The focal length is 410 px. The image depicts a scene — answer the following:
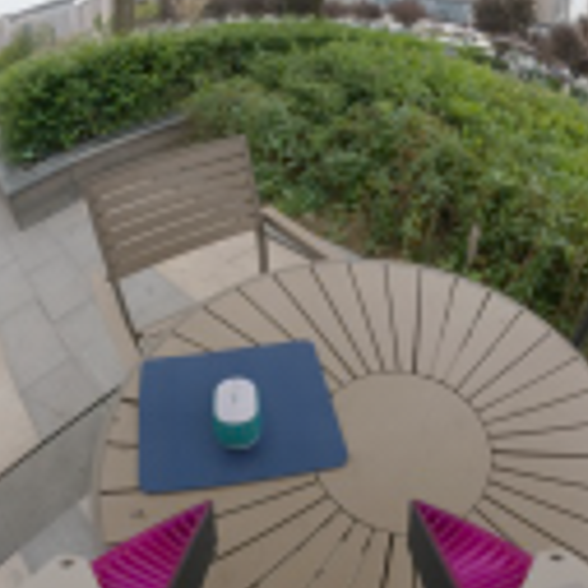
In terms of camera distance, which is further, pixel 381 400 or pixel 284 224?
pixel 284 224

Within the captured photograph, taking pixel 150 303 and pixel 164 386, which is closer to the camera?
pixel 164 386

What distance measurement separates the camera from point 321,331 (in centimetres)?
62.3

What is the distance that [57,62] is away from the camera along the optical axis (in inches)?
90.37

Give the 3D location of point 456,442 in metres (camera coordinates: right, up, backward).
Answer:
(0.211, -0.187, -0.471)

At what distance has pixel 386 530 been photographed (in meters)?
0.383

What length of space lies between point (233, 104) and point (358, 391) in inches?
95.44

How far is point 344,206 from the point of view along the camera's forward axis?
88.65 inches

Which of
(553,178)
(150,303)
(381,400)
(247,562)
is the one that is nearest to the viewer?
(247,562)

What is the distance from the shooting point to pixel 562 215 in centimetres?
138.5

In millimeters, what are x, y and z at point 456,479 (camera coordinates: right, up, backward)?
(199, -222, -430)

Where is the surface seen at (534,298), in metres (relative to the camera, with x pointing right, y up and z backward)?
(1.068, 0.014, -1.585)

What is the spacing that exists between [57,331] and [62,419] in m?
0.511

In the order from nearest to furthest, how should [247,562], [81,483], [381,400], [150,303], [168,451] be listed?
[247,562], [168,451], [381,400], [81,483], [150,303]

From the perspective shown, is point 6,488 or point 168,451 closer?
point 168,451

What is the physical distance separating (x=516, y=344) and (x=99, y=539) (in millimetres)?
682

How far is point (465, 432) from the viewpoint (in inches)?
18.91

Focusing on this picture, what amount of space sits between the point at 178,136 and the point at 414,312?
9.551 feet

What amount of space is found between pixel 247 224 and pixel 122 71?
2556mm

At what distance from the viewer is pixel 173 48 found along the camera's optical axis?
9.391 feet

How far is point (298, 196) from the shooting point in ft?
7.757

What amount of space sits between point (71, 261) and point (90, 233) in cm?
28.5

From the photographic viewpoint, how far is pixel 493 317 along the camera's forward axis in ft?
2.169
